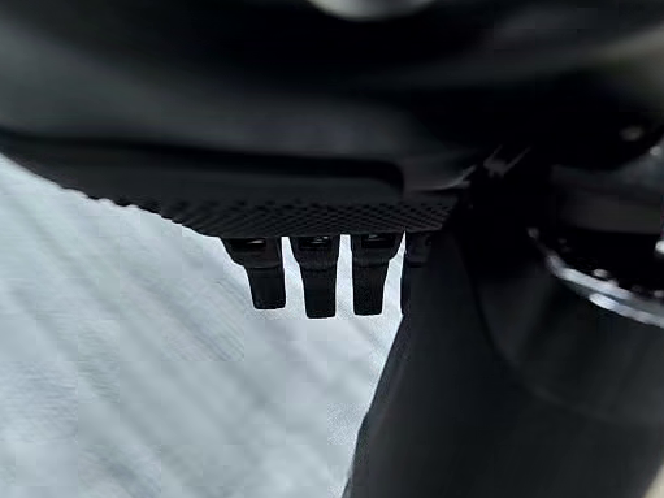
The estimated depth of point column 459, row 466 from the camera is 0.066 meters.
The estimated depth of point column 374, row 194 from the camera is 0.069 meters.
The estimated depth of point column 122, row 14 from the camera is 0.050 meters.
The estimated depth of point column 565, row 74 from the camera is 0.051 meters.
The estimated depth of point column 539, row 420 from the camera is 0.057 meters.
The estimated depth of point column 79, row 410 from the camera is 0.540 meters.
